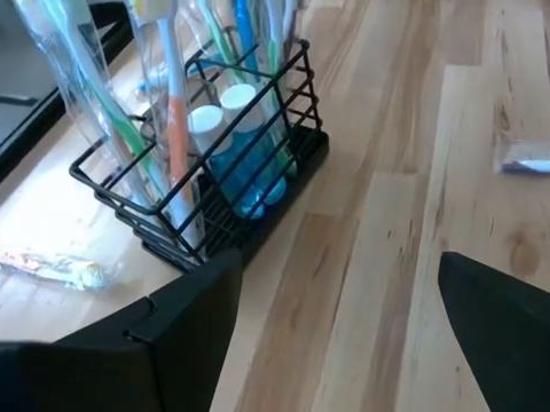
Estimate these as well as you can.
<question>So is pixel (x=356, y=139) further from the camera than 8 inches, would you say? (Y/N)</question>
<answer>Y.</answer>
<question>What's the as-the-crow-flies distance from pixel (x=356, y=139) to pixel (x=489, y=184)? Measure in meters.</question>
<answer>0.112 meters.</answer>
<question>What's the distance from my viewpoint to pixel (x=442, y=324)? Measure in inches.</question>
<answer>8.4 inches.</answer>
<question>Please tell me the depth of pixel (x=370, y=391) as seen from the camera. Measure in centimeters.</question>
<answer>20.1 centimeters.</answer>
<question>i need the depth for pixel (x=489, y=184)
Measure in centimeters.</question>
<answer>25.9 centimeters.</answer>
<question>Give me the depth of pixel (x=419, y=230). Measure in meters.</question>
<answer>0.252 meters.</answer>
